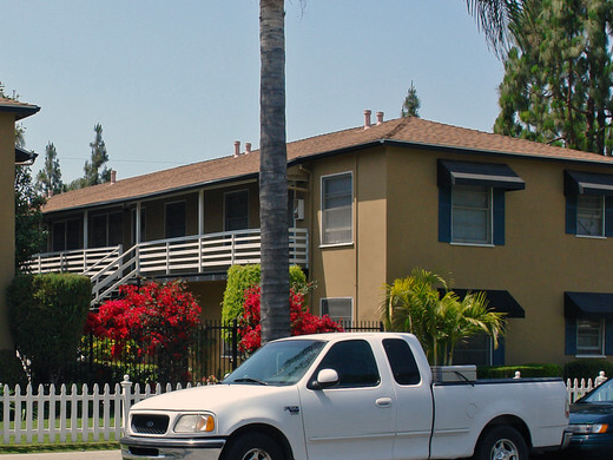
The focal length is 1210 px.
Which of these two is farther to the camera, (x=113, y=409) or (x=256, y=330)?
(x=256, y=330)

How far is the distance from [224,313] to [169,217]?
22.4 feet

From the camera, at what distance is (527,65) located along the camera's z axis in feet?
140

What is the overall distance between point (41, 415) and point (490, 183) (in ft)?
48.1

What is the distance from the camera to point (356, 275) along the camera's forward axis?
28257 millimetres

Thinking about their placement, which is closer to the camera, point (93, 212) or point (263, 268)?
point (263, 268)

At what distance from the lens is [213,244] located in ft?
104

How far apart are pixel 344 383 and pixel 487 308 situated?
1590 cm

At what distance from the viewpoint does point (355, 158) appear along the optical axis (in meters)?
28.4

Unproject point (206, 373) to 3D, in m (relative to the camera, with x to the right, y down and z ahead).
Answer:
(-2.08, 2.99, 25.23)

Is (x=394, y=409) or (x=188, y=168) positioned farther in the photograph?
(x=188, y=168)

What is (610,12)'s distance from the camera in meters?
41.1

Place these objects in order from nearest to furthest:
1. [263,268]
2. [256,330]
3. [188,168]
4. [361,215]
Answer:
1. [263,268]
2. [256,330]
3. [361,215]
4. [188,168]

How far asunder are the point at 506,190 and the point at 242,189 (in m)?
7.35

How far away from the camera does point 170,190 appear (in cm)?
3353

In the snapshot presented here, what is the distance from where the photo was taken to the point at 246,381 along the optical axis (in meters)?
13.2

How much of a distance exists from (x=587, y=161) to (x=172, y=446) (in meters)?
20.7

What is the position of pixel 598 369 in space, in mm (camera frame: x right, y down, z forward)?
(6817, 3289, 29833)

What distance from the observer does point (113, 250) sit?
121 ft

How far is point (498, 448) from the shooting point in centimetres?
1416

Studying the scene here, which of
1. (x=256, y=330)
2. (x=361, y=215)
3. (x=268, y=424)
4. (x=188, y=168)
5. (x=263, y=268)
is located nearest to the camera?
(x=268, y=424)

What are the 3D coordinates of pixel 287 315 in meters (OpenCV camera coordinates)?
(-0.27, 1.14, 16.23)

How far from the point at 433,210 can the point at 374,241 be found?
163 cm
